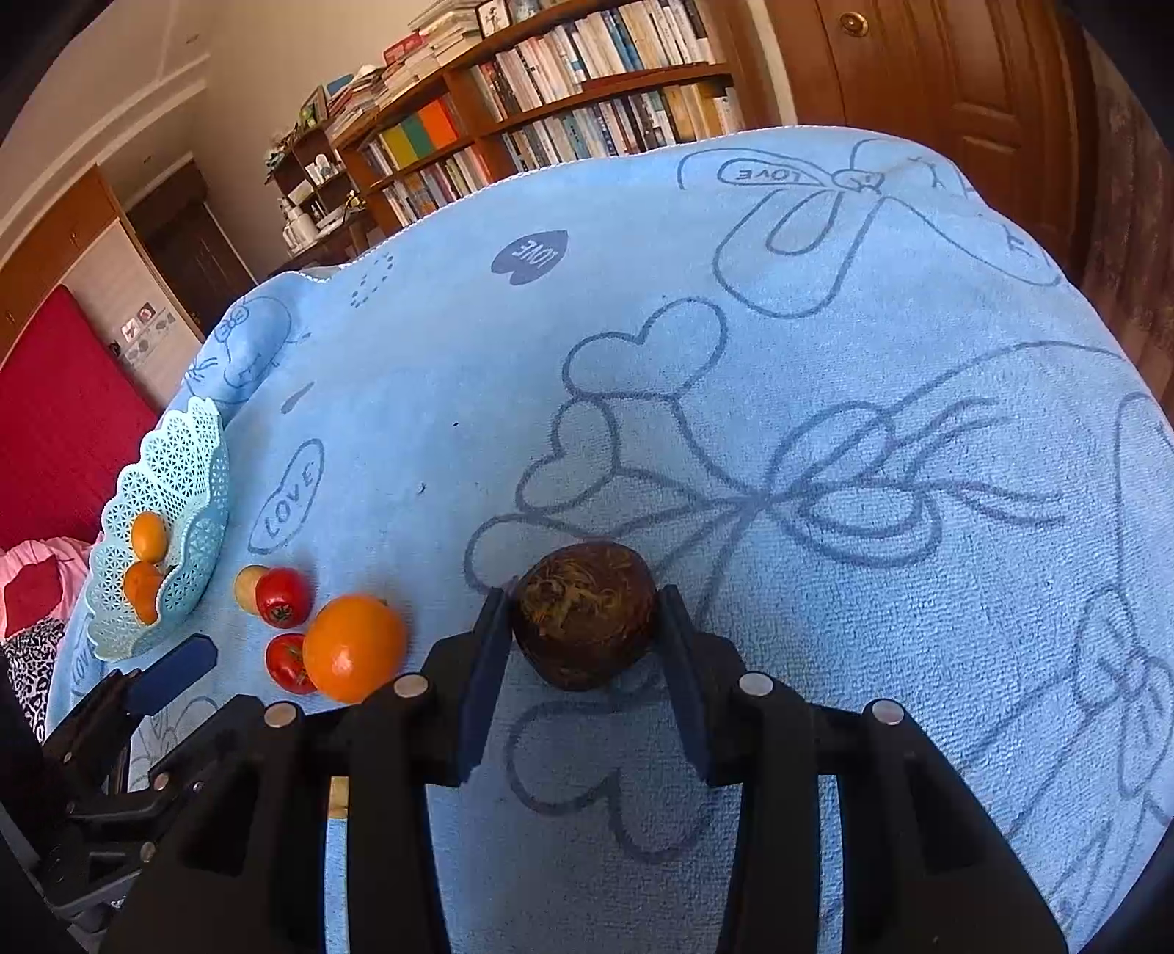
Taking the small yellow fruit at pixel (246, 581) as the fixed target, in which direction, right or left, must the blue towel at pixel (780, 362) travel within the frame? left
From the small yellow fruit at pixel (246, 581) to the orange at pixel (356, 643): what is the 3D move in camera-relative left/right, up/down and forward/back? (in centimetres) right by 9.4 centimeters; down by 0.3 centimeters; back by 4.9 centimeters
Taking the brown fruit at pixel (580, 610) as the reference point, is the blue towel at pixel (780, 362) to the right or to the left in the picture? right
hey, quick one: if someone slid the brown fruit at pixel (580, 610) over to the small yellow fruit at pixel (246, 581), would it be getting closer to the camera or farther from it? farther
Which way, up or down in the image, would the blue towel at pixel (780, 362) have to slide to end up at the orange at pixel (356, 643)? down
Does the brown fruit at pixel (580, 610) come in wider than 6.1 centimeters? no
